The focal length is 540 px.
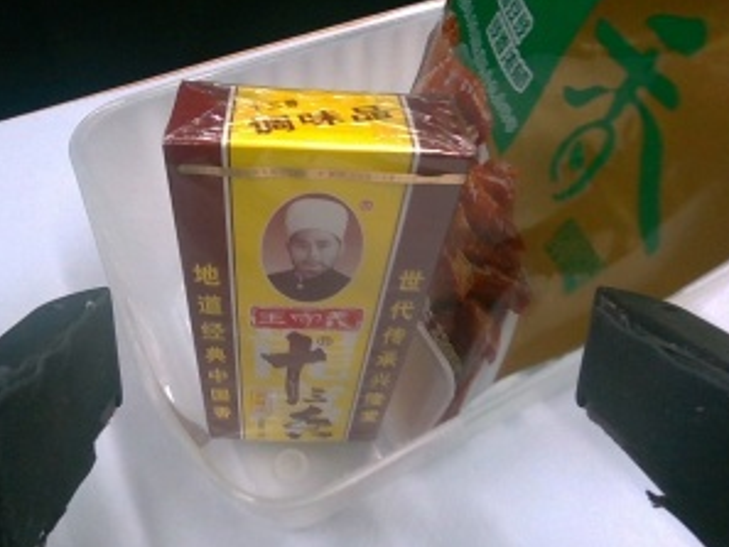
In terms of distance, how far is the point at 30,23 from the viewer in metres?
0.931

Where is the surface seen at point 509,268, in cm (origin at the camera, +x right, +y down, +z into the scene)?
(3.8, -0.1, 14.9)

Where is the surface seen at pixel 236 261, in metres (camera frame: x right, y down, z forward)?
(-0.029, -0.003, 0.118)

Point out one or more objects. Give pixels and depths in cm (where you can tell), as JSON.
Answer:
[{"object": "box", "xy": [317, 266], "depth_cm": 12.2}, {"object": "tub", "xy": [138, 293]}, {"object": "tall green-and-amber pouch", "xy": [632, 136], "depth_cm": 11.5}]

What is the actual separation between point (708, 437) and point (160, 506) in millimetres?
170

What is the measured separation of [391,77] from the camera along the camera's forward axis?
23.8cm

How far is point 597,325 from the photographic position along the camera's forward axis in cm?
9.0

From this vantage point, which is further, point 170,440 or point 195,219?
point 170,440

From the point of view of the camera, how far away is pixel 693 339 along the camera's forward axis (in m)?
0.077

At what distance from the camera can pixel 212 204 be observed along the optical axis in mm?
106

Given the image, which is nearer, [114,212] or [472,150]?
[472,150]

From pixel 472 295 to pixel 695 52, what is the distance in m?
0.080

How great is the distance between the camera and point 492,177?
0.152 meters

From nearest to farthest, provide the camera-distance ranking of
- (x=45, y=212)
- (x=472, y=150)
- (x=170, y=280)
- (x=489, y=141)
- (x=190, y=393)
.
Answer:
(x=472, y=150) < (x=489, y=141) < (x=190, y=393) < (x=170, y=280) < (x=45, y=212)

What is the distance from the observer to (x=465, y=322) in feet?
0.541

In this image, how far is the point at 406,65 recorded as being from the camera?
0.239 m

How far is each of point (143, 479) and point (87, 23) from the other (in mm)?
1086

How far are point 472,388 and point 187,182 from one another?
0.328ft
